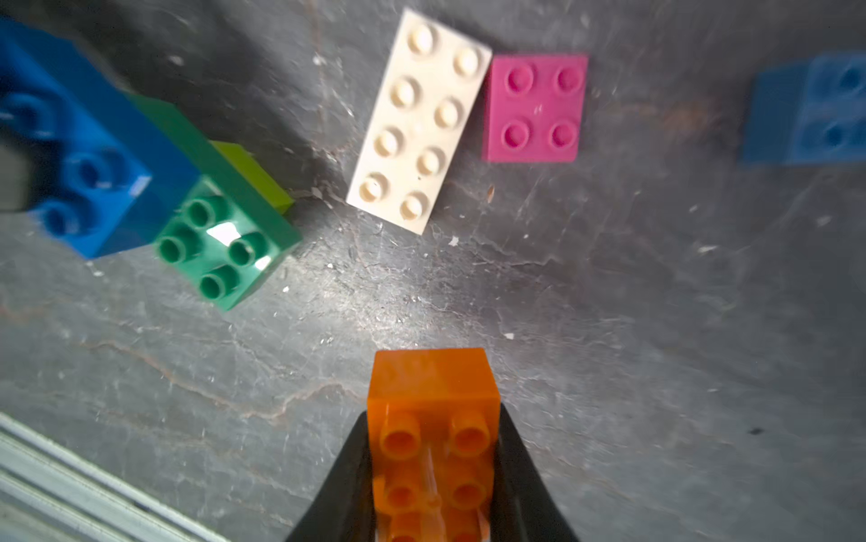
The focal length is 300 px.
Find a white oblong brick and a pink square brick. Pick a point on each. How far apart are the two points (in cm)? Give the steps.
White oblong brick: pixel (419, 122), depth ~ 11.0 cm
Pink square brick: pixel (536, 108), depth ~ 10.7 cm
Difference in the image plane ~ 4.2 cm
Depth difference = 11.0 - 10.7 = 0.3 cm
Distance = sqrt(difference in the image plane**2 + depth difference**2) = sqrt(4.2**2 + 0.3**2) = 4.2 cm
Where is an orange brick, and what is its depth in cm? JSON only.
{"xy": [433, 413], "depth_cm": 7.3}
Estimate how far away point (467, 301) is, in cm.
14.6
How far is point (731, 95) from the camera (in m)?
0.120
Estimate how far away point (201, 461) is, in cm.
17.8
